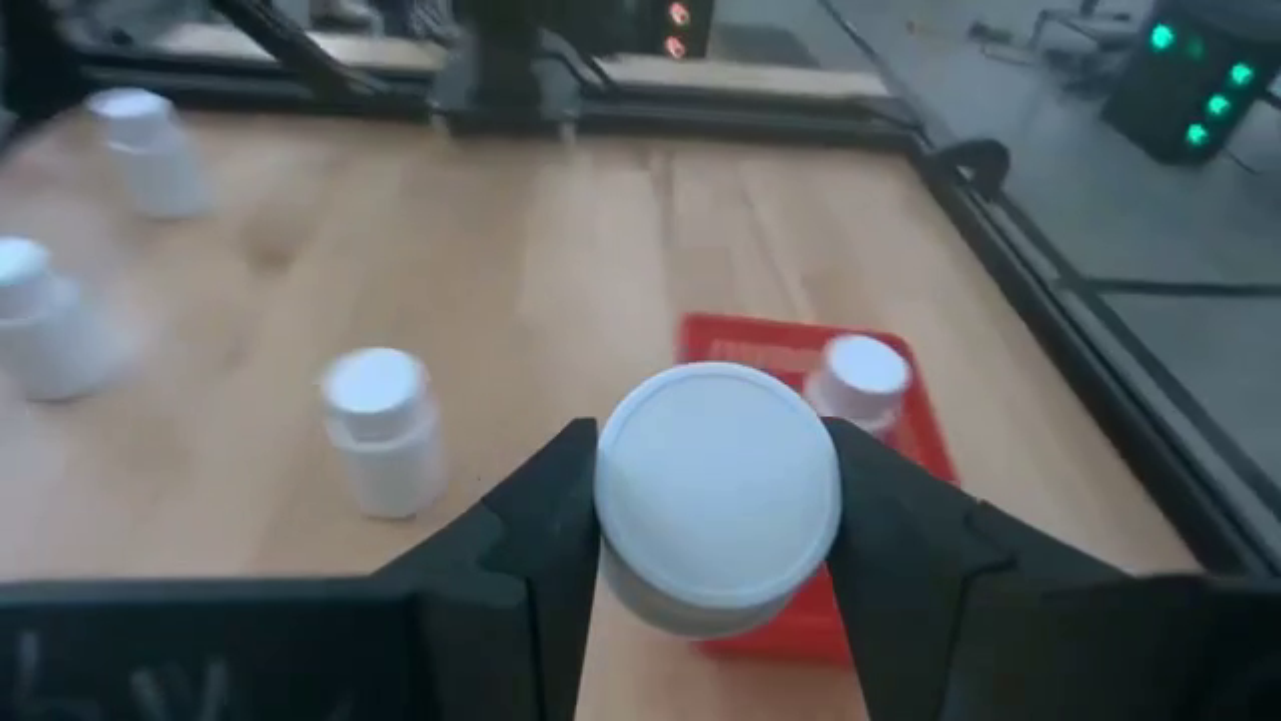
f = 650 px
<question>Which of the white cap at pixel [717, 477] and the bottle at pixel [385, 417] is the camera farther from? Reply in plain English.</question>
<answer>the bottle</answer>
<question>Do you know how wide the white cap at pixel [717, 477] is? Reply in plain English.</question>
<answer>Somewhere near 3.5 cm.</answer>
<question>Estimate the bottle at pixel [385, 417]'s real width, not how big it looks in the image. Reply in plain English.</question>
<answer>About 4.1 cm.</answer>
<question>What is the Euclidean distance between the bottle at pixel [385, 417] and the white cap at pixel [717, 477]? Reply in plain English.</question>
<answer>Around 18.5 cm.</answer>
